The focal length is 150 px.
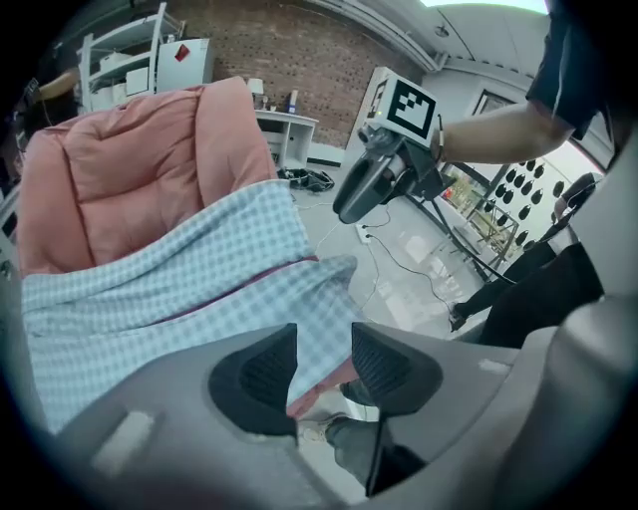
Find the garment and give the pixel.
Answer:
(168,289)

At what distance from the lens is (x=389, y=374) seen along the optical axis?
0.207ft

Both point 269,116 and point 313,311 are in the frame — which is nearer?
point 313,311

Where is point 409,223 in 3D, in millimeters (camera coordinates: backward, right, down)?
(-1922, 1211, -363)

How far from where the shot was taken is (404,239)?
1.600 metres

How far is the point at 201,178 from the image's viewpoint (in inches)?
11.11

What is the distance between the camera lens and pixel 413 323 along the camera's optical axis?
0.912 m

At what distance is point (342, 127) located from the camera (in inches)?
86.79

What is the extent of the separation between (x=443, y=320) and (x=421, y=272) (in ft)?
1.602

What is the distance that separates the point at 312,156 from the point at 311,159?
63 millimetres

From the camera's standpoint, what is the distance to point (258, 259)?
0.236 meters

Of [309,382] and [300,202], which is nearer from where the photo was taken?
[309,382]

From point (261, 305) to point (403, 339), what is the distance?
0.551ft

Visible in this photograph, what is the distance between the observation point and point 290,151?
2095 mm

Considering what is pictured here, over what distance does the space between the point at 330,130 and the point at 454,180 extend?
2.833 meters

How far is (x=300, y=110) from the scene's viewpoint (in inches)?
70.80

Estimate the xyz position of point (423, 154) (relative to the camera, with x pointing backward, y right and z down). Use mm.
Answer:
(-134, 113, -107)

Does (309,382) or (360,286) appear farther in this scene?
(360,286)
